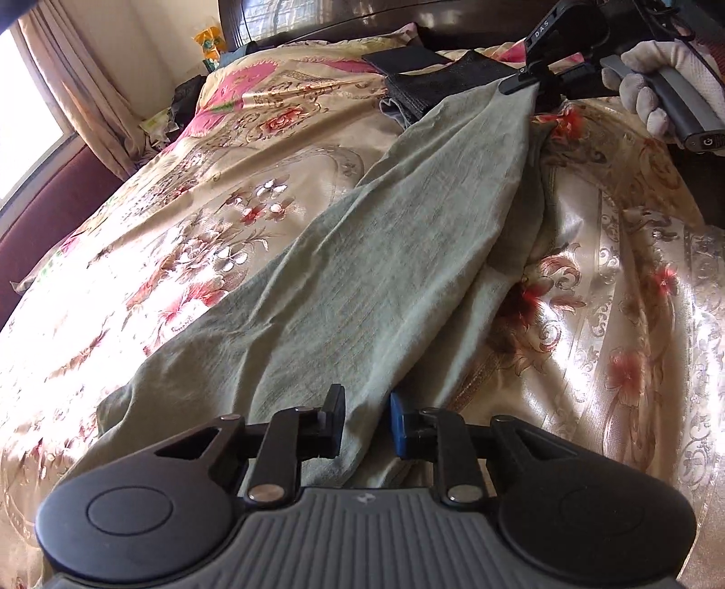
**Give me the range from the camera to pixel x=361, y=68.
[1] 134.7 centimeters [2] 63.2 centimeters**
2

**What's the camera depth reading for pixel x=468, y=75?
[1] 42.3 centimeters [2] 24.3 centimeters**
1

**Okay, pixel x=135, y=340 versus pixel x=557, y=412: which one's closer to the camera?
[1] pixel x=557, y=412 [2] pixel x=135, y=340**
1

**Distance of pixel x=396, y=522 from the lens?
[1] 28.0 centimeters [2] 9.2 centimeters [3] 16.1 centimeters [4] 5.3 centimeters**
4

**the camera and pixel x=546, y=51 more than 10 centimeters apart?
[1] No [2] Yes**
2

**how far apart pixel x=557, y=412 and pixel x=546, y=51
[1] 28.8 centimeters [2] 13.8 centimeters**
1

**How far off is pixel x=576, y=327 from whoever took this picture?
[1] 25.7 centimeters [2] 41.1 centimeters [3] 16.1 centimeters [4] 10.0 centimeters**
3

